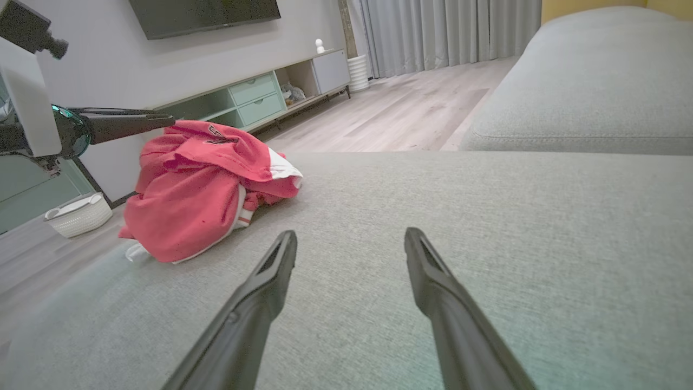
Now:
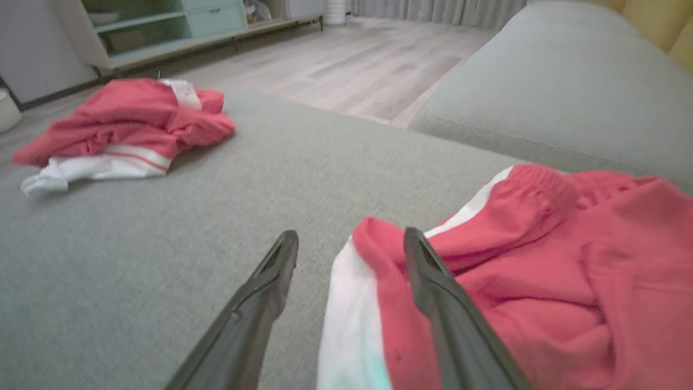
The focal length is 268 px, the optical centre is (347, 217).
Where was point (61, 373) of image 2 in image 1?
out of view
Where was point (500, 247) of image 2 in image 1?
moved
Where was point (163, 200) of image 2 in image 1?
[250, 246]
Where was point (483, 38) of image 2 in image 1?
[505, 65]
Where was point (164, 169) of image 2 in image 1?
[247, 220]
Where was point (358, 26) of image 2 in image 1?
[382, 86]
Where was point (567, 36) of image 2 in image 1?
[597, 38]
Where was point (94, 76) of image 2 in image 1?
hidden
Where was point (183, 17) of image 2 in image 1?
[234, 111]
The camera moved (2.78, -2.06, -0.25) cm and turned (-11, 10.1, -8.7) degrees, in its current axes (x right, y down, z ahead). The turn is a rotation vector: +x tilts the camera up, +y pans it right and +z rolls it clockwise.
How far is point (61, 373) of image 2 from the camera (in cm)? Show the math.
Same point in image 1: out of view, so can't triangulate
Depth ≈ 14.0 cm
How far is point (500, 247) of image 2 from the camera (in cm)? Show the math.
Same point in image 1: it moved, so can't triangulate
Depth ≈ 14.5 cm
